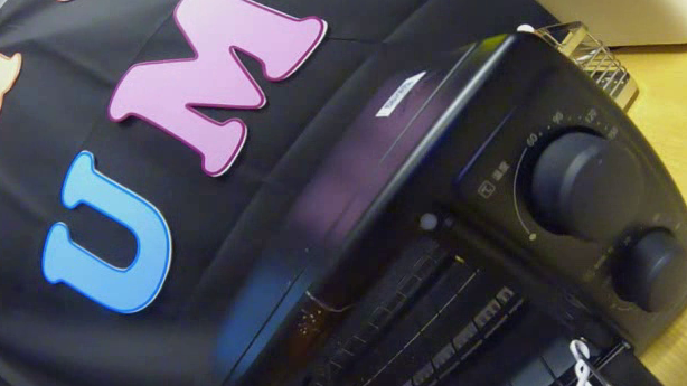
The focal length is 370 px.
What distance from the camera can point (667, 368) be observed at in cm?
11.8

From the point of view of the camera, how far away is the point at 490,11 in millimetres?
602

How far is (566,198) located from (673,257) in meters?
0.068

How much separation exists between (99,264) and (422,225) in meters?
0.770

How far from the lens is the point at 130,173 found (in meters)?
0.618

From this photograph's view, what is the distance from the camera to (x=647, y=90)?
271 millimetres

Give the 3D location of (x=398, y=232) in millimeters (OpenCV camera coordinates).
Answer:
(16, 13, 103)

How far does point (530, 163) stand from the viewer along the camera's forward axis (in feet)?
0.327

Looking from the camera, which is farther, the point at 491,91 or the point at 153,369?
the point at 153,369

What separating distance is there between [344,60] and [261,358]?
59.8 centimetres

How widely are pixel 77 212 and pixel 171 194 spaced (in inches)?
9.36

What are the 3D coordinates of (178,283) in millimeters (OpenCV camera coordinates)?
(-329, 191, 651)

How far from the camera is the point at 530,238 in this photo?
4.15 inches

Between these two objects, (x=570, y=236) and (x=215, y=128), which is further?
(x=215, y=128)

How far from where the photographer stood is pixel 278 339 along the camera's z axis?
0.112 m

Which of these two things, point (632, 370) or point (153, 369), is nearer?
point (632, 370)

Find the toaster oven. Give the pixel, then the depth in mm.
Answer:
(429,160), 98 mm

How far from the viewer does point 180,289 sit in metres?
0.653
